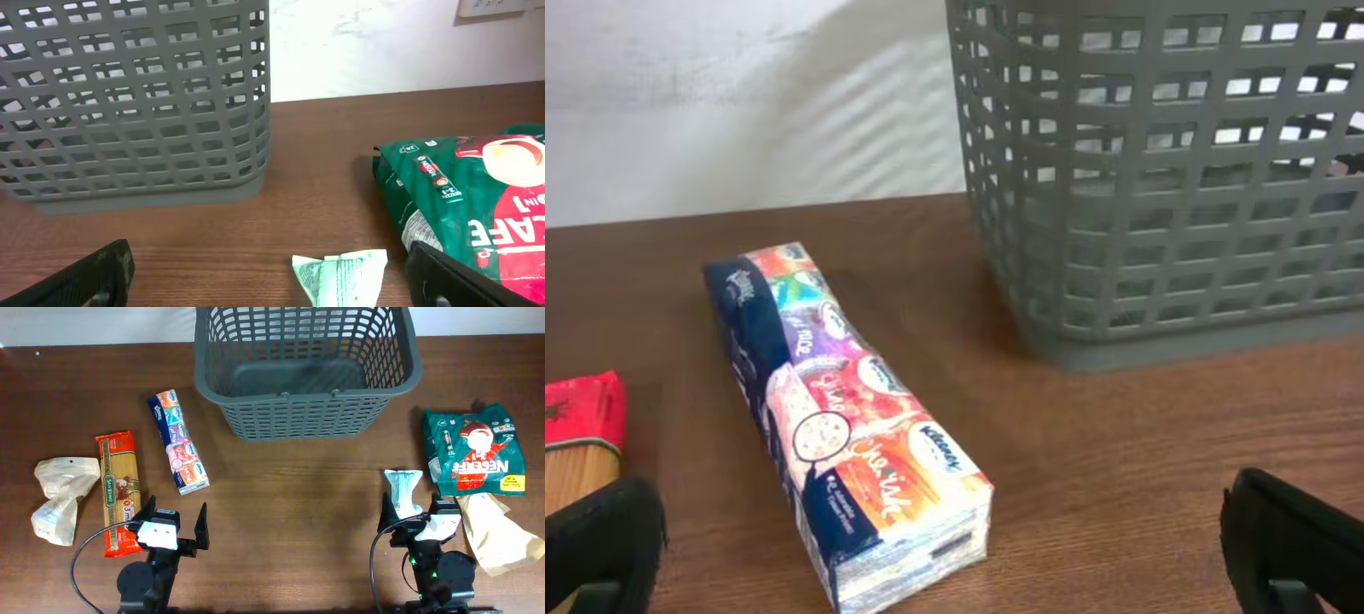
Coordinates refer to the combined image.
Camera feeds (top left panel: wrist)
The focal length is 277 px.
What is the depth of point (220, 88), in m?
0.26
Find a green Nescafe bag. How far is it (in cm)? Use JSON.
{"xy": [468, 200], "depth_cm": 23.1}
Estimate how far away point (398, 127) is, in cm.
47.6
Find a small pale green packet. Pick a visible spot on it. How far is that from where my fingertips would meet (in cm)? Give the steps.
Where the fingertips would meet: at (269, 254), depth ≈ 9.5 cm
Small pale green packet: at (341, 274), depth ≈ 21.9 cm
Forward = object depth − fingertip depth = 21.9 − 9.5 = 12.4 cm
Right of the fingertips ≈ 5.7 cm
Down from the fingertips ≈ 6.3 cm
Distance = √(forward² + right² + down²) = √(12.4² + 5.7² + 6.3²) = 15.0 cm
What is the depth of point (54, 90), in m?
0.25
